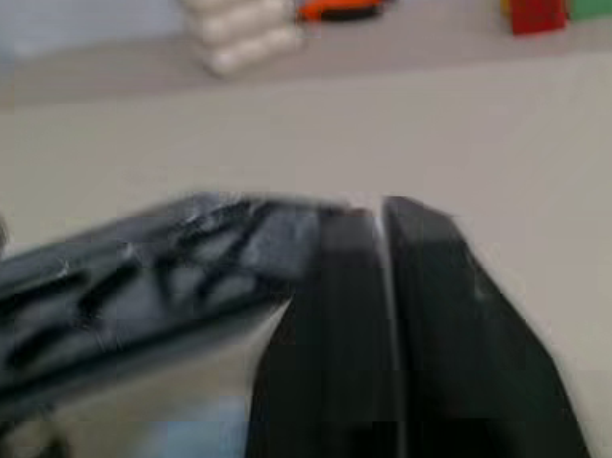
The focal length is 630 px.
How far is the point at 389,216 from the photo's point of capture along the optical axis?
0.282 ft

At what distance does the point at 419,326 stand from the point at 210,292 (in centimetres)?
4.7

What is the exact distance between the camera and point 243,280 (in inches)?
4.22

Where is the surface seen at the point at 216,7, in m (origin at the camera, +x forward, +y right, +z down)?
(0.520, -0.074, -0.187)

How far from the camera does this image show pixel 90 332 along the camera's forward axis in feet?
0.334

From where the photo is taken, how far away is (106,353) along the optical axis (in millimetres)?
100

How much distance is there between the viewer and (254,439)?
0.064 metres

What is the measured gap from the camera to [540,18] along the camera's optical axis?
1.446ft

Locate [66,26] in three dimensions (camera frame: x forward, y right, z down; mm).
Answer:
(774, -298, -253)

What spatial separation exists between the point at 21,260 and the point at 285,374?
7.1 centimetres

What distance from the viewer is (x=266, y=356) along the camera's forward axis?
0.072 metres

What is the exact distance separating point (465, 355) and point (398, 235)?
1.9 centimetres

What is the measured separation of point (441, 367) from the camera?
2.53 inches

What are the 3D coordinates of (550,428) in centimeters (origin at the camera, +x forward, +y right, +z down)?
(6.2, 2.4, 1.9)

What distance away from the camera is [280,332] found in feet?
0.244

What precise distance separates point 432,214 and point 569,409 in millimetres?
30
